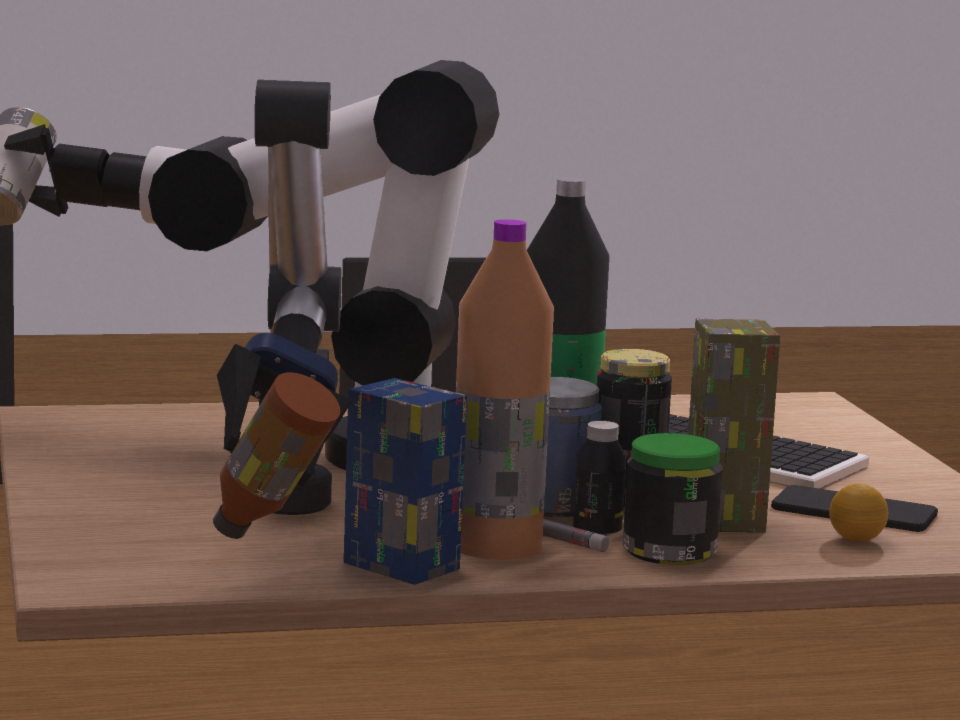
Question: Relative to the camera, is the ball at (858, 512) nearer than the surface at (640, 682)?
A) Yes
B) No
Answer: A

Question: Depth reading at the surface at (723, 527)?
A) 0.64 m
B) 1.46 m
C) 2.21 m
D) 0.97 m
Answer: C

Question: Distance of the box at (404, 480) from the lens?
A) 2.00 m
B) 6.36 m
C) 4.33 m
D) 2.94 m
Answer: A

